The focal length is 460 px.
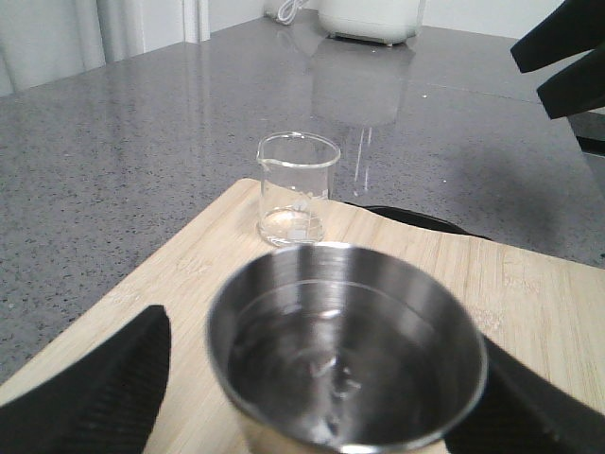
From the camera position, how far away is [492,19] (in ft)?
3.84

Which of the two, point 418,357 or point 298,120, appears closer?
point 418,357

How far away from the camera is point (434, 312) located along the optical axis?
110 mm

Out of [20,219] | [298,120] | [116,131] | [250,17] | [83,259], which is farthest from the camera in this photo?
[250,17]

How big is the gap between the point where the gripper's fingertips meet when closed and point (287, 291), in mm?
13

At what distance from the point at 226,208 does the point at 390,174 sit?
182mm

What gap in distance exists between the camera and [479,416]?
0.09 meters

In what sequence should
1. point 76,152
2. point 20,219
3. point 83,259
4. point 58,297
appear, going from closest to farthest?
point 58,297
point 83,259
point 20,219
point 76,152

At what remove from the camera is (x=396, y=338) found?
118mm

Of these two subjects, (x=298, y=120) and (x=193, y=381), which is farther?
(x=298, y=120)

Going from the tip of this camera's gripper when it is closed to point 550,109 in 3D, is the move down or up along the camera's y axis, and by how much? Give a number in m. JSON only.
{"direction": "up", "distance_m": 0.092}

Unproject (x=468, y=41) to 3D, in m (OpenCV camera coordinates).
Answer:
(0.385, -0.388, 1.094)

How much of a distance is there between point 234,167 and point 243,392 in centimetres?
32.9

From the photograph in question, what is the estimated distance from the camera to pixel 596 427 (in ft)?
0.23

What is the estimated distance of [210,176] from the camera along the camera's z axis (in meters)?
0.41

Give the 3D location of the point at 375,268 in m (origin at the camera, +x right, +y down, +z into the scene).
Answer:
(0.019, 0.016, 0.122)

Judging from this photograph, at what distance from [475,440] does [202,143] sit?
412mm

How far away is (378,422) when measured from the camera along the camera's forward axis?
4.24 inches

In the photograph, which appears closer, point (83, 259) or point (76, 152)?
point (83, 259)

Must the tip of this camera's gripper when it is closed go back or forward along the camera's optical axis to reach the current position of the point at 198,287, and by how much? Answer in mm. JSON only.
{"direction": "forward", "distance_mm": 142}

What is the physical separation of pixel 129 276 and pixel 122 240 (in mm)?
61

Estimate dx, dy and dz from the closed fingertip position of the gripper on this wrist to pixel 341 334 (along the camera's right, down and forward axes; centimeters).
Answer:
(1.1, 0.1, 0.9)

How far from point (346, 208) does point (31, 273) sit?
209 millimetres

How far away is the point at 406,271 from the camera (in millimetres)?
118

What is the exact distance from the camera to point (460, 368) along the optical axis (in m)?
0.10

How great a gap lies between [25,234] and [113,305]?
0.385 feet

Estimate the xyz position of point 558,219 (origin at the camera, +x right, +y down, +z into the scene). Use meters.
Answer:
(0.216, 0.010, 0.397)
